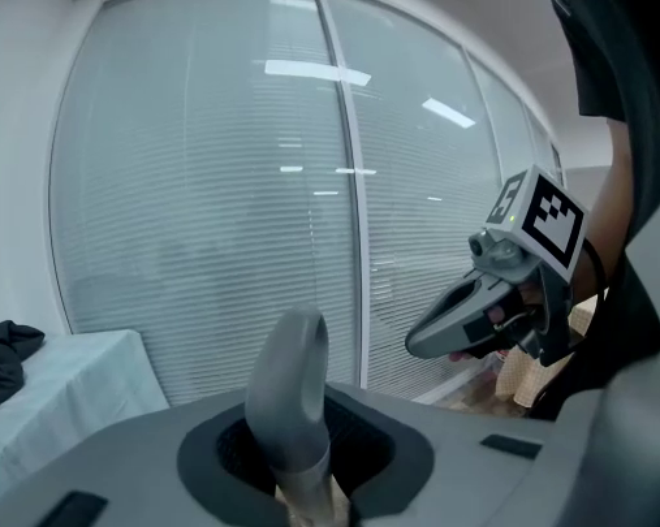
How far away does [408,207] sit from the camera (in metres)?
0.77

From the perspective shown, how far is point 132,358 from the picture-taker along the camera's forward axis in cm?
34.9

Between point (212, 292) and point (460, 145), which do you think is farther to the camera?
point (460, 145)

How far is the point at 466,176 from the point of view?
35.96 inches

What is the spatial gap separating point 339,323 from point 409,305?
333 millimetres

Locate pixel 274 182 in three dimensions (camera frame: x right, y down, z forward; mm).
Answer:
(-167, -255, 579)

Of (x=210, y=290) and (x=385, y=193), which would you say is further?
(x=385, y=193)

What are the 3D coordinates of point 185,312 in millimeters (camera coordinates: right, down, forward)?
(-441, 146, 490)

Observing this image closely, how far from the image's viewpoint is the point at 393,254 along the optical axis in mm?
762

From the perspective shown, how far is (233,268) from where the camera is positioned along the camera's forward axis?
54.7cm

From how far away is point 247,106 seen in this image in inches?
20.58

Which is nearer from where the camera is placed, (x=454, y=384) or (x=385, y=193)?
(x=385, y=193)

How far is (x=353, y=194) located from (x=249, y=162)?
35.3cm

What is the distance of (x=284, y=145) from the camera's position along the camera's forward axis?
581 millimetres

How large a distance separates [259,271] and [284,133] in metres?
0.46

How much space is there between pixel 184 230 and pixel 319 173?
46.2 cm

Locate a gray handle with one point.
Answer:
(288, 384)

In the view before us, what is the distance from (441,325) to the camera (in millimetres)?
155
